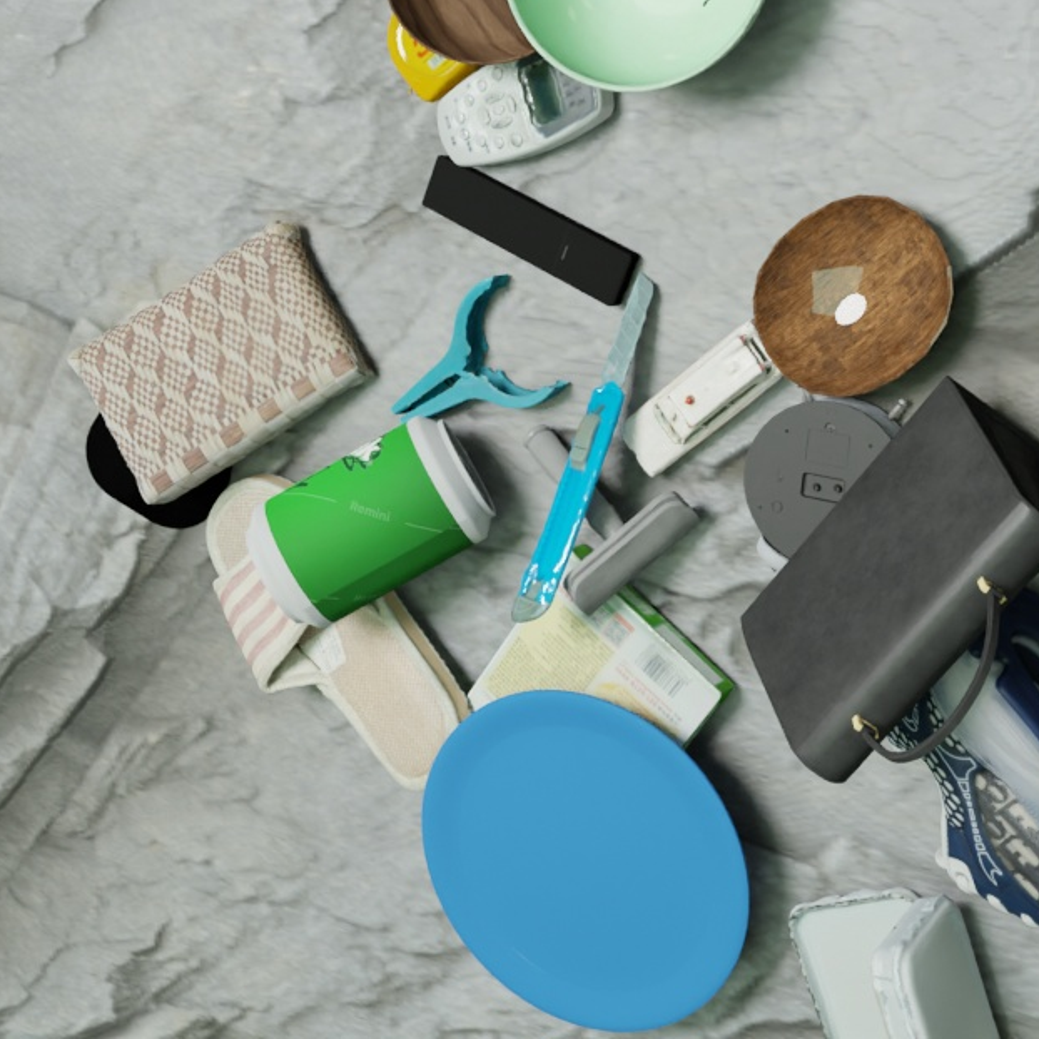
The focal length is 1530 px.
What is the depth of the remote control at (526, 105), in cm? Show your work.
Opposite edges: (439, 134), (617, 95)
Actual size parallel to the image plane: about 10.9 cm
Size in pixels = sqrt((617 - 439)^2 + (134 - 95)^2) = 182 px
Depth = focal length * actual size / size in pixels = 1530 * 10.9 / 182 = 91.6 cm
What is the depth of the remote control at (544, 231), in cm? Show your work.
Opposite edges: (430, 178), (632, 284)
Actual size parallel to the image plane: about 14.0 cm
Size in pixels = sqrt((632 - 430)^2 + (284 - 178)^2) = 228 px
Depth = focal length * actual size / size in pixels = 1530 * 14.0 / 228 = 93.9 cm
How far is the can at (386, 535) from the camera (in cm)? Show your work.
Opposite edges: (260, 579), (470, 462)
Actual size parallel to the image plane: about 15.0 cm
Size in pixels = sqrt((470 - 260)^2 + (579 - 462)^2) = 240 px
Depth = focal length * actual size / size in pixels = 1530 * 15.0 / 240 = 95.6 cm
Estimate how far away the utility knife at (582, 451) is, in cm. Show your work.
Opposite edges: (650, 281), (522, 623)
Actual size parallel to the image plane: about 21.4 cm
Size in pixels = sqrt((650 - 522)^2 + (623 - 281)^2) = 365 px
Depth = focal length * actual size / size in pixels = 1530 * 21.4 / 365 = 89.7 cm
